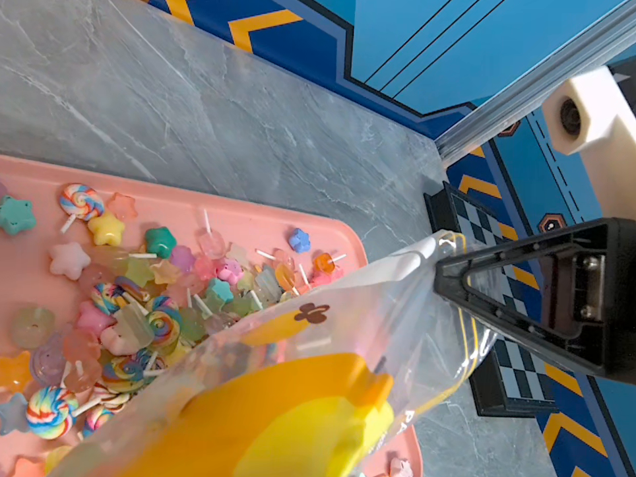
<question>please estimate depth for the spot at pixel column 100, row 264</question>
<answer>It's 300 millimeters away.</answer>
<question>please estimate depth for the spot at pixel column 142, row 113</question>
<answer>It's 391 millimeters away.</answer>
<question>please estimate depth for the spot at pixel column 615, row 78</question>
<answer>It's 218 millimeters away.</answer>
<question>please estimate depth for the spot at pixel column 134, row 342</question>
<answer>It's 275 millimeters away.</answer>
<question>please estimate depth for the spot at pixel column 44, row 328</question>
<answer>It's 260 millimeters away.</answer>
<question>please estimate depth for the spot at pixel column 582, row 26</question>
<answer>It's 684 millimeters away.</answer>
